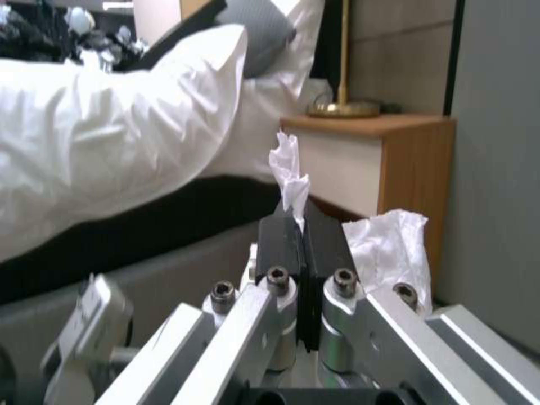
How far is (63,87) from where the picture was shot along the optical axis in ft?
1.735

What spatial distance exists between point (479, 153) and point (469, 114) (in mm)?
82

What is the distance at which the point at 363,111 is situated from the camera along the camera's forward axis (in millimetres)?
764

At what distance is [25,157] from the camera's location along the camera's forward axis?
50.3 cm

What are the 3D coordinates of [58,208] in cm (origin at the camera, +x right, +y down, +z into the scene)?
(-43.7, 1.4, 56.4)

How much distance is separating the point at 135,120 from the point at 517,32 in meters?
0.857

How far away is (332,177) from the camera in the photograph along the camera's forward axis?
71.4 cm

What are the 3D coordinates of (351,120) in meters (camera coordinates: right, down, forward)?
(0.210, -0.155, 0.715)

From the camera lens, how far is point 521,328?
28.59 inches

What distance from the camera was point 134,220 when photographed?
66.6 cm

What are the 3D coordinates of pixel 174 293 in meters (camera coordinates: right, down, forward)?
(-0.260, 0.190, 0.742)

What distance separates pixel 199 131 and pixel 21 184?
0.342 meters

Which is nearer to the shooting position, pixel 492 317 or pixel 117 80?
pixel 117 80

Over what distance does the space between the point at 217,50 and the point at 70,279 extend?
20.46 inches

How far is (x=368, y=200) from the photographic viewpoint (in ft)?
2.073

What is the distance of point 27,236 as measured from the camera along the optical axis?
55.2 centimetres

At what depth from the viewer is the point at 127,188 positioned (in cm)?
62.1

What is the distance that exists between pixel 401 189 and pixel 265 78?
1.489 feet

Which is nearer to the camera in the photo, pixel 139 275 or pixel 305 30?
pixel 139 275

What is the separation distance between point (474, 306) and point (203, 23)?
0.996 meters

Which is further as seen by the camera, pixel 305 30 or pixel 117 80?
pixel 305 30
